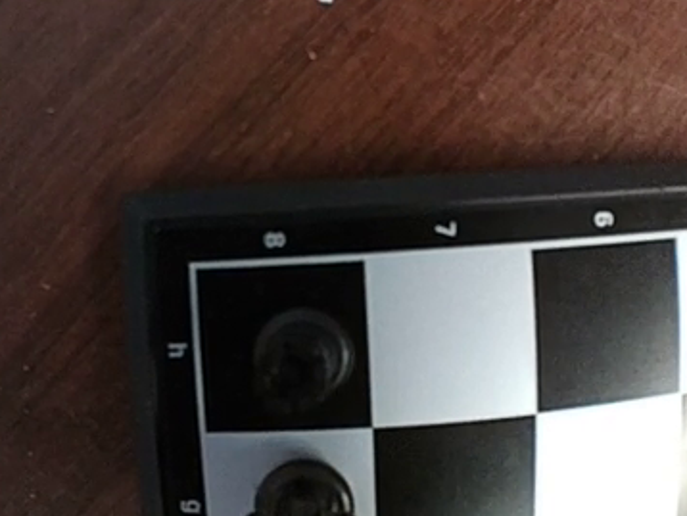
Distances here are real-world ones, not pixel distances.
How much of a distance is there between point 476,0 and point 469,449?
95 mm

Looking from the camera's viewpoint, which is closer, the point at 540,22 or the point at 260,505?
the point at 260,505

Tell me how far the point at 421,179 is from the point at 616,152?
5.0 cm

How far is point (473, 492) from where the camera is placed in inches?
4.68

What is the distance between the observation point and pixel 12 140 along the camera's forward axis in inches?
5.37

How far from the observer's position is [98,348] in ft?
0.447

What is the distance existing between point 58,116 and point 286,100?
2.11 inches

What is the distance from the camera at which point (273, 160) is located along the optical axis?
0.136m

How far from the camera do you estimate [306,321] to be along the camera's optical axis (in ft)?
0.383

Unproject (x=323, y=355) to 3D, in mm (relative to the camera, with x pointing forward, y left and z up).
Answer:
(116, 4, -18)

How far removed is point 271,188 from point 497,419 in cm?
6.1

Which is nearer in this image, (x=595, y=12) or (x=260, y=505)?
(x=260, y=505)

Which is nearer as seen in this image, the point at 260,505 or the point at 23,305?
the point at 260,505

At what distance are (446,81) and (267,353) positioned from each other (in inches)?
2.71

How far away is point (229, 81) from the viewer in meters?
0.136

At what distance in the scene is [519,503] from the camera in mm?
119

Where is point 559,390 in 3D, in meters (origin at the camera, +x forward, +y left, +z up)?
(0.119, -0.042, -0.026)

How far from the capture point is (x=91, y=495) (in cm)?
13.6

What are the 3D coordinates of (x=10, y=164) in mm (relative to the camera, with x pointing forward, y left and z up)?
(136, 78, 21)

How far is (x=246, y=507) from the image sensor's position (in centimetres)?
11.9
